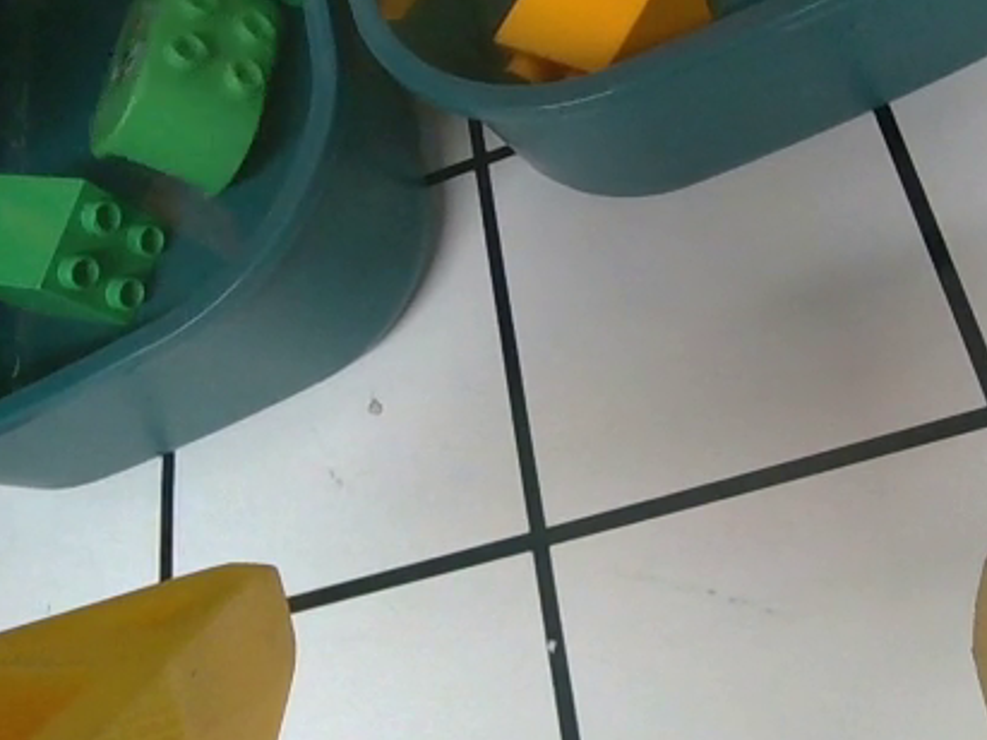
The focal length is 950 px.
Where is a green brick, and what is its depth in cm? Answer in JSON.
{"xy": [56, 248], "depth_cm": 24.5}
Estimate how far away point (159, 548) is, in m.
0.239
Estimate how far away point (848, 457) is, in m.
0.193
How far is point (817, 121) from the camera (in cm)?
20.9
